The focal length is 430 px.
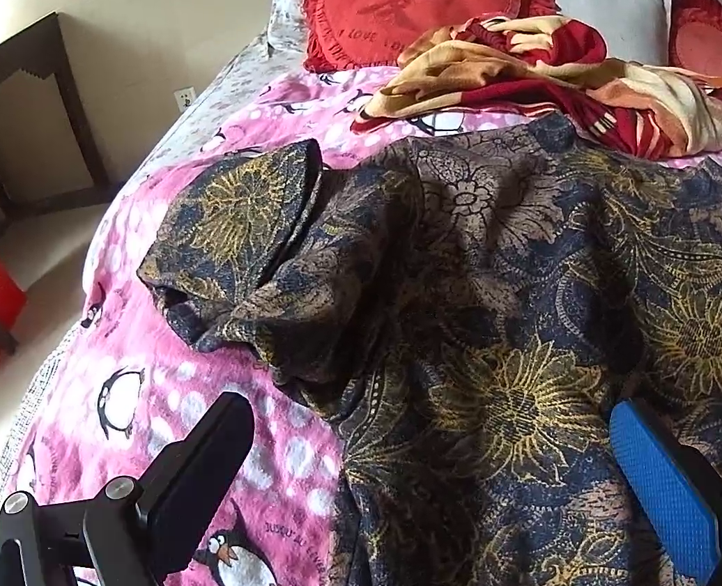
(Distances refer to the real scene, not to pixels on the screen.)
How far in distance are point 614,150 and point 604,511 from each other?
279 millimetres

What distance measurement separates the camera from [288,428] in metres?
0.222

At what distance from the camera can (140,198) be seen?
338mm

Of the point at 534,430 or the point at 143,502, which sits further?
the point at 534,430

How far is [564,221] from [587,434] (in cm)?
13.6

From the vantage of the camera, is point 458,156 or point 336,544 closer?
point 336,544

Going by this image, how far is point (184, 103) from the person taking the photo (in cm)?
128.2

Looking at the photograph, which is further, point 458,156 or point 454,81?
point 454,81

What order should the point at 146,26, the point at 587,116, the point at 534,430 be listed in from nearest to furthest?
the point at 534,430 → the point at 587,116 → the point at 146,26

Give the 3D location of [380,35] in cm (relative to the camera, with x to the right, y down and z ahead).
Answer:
(1.7, -40.6, 59.2)

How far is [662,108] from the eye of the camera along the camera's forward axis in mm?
283

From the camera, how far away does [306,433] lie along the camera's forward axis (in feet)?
0.725

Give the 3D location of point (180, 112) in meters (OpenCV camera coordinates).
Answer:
(-0.649, -0.610, 1.308)

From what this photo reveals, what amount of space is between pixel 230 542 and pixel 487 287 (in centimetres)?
19.9

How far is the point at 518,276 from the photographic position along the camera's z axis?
241mm

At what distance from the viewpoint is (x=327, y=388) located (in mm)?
218

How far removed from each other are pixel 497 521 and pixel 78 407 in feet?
0.897

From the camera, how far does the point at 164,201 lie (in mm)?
327

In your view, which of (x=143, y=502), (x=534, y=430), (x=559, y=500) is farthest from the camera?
(x=534, y=430)

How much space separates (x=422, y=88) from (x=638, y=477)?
0.317 meters

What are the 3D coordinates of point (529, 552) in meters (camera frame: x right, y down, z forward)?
(0.074, 0.124, 0.164)

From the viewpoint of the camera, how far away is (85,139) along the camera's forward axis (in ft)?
4.409

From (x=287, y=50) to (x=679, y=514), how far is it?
0.911 m
